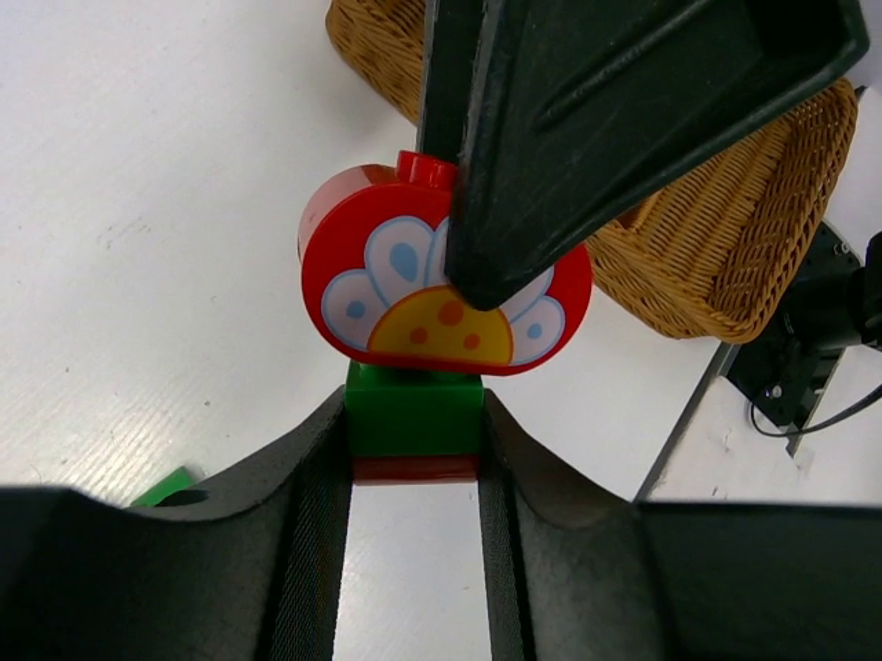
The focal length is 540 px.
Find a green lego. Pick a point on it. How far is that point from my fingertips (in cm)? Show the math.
Where the fingertips would meet: pixel (417, 398), depth ≈ 14.9 cm
Green lego: pixel (403, 412), depth ≈ 12.4 cm
Ahead = object depth − fingertip depth = 12.4 − 14.9 = -2.5 cm
Right of the fingertips ≈ -0.2 cm
Down from the fingertips ≈ 0.0 cm
Total distance = √(ahead² + right² + down²) = √((-2.5)² + (-0.2)² + 0.0²) = 2.5 cm
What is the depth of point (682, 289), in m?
0.370
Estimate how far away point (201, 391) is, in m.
0.320
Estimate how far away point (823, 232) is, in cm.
49.4
